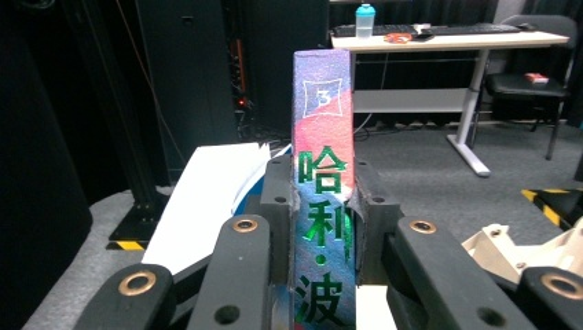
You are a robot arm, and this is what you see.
| depth reading for the point at (138, 73) | 1.22m. |
| the point at (497, 259) distance from viewpoint | 0.24m. |
| nearer to lens (the point at (400, 264) / the point at (46, 261)) | The point at (400, 264). |
| farther object (the point at (468, 124) | the point at (472, 228)) | The point at (468, 124). |
